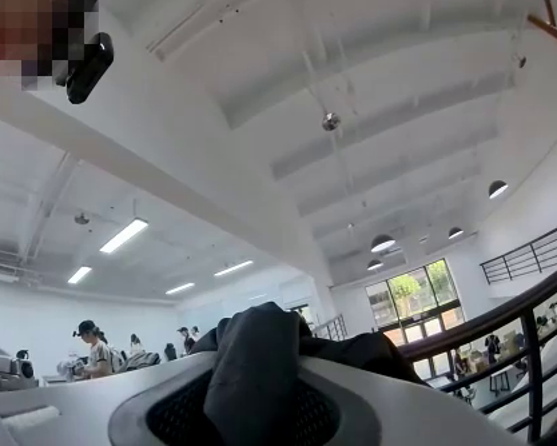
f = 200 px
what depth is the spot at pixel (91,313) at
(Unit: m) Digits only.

4.481

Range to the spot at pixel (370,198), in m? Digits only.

5.145

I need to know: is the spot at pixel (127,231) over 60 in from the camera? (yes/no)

yes

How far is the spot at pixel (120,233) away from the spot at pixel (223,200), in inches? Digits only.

84.2

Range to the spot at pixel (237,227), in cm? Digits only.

197.9

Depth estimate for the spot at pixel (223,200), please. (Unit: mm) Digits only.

1723

